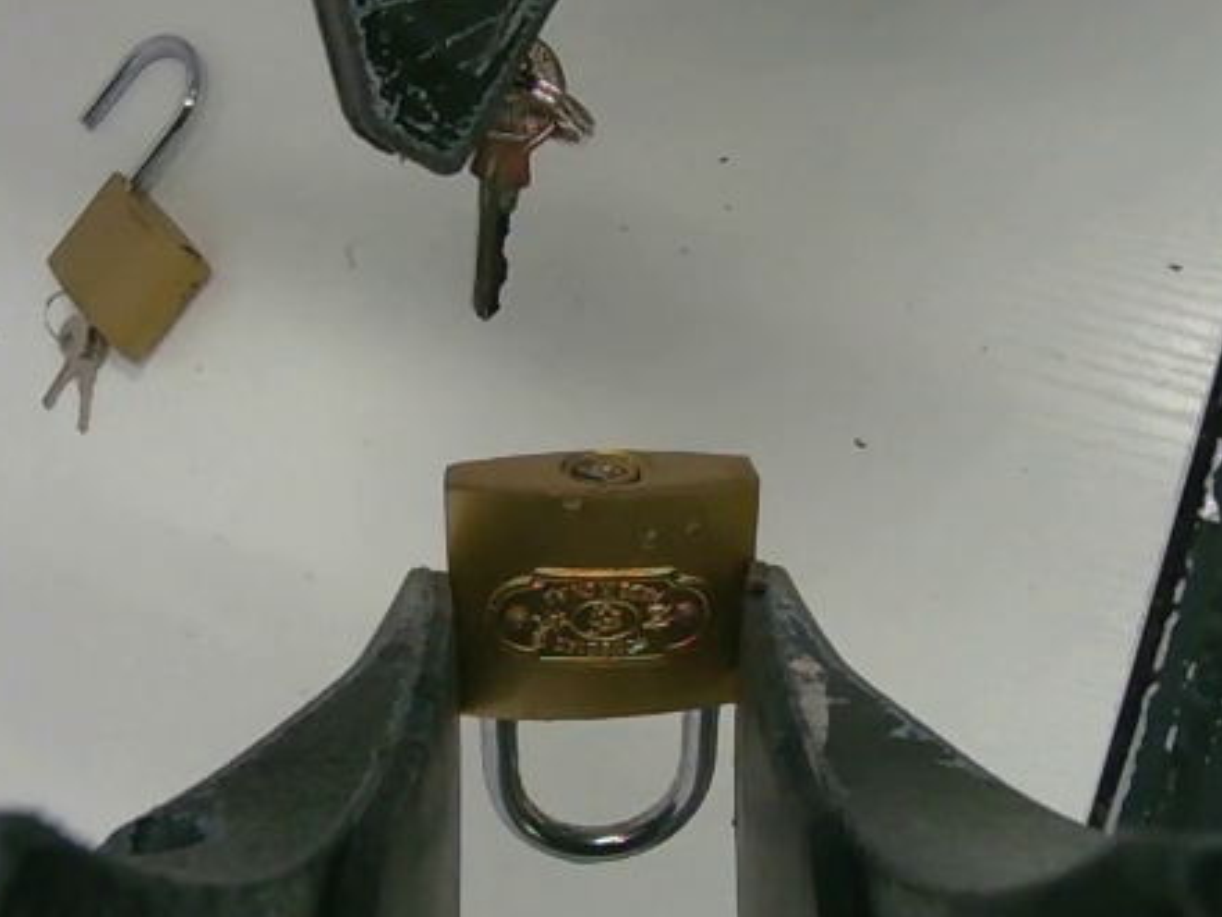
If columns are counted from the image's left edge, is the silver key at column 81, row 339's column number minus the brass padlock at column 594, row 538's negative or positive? Negative.
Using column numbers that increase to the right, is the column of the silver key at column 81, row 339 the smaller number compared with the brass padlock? Yes.
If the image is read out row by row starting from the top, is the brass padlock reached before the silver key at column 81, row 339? No.
